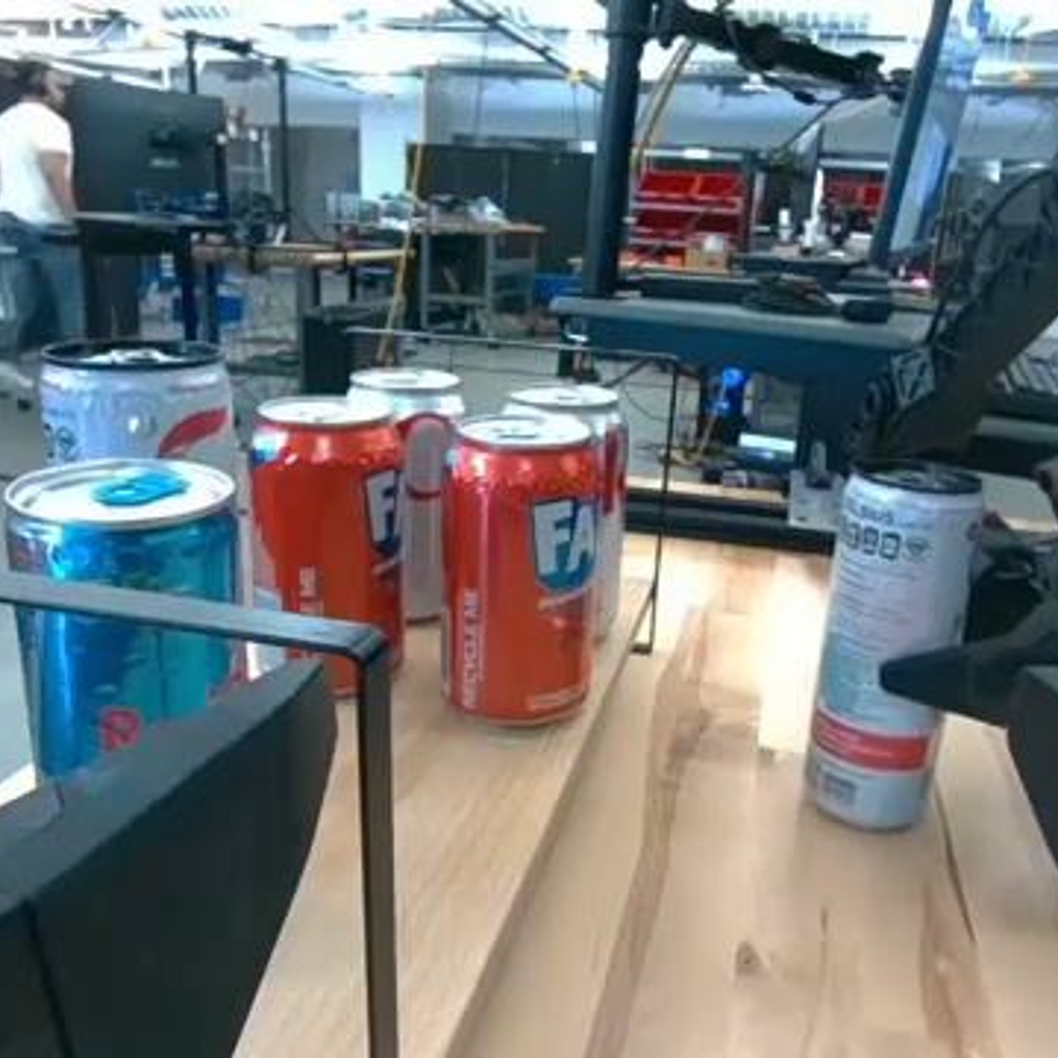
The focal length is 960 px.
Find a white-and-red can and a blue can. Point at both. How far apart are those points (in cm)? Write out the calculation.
White-and-red can: at (415, 392), depth ≈ 45.0 cm
Blue can: at (121, 524), depth ≈ 21.8 cm
Offset across the image ≈ 7.1 cm
Depth offset = 45.0 − 21.8 = 23.2 cm
Total distance = √(offset across the image² + depth offset²) = √(7.1² + 23.2²) = 24.3 cm
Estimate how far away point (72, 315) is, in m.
4.353
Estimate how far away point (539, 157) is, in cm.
460.4
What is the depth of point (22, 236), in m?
4.188
